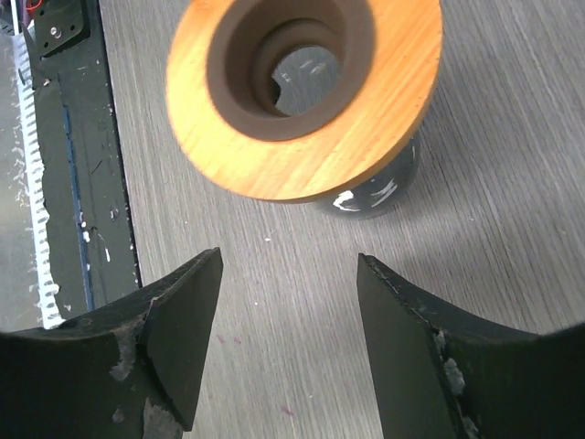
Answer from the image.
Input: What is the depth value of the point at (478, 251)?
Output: Estimated at 22.1 cm.
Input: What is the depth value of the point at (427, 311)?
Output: Estimated at 8.6 cm.
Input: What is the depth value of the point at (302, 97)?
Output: Estimated at 27.4 cm.
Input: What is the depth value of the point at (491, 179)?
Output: Estimated at 22.2 cm.
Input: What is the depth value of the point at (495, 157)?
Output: Estimated at 22.2 cm.
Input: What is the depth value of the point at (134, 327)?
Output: Estimated at 7.3 cm.
